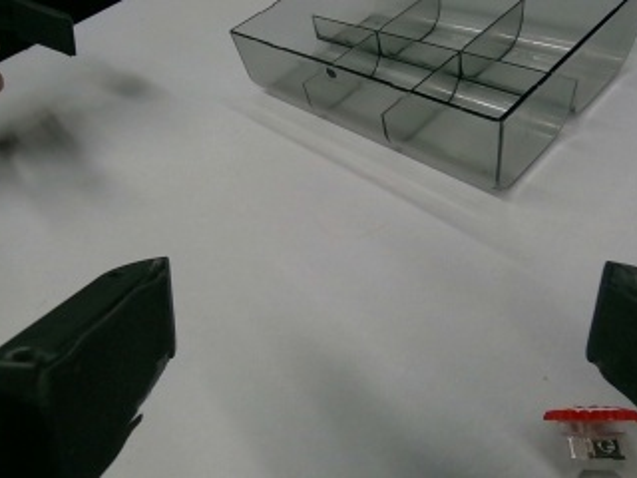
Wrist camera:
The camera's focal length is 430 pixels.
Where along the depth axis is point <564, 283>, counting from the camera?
15.4 cm

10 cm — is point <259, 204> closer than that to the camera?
no

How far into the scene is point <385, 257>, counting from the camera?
18.4 cm

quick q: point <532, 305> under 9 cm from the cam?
no

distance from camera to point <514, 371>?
14.0 cm

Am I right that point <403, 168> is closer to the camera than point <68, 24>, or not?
yes

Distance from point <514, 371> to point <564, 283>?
4.0 cm

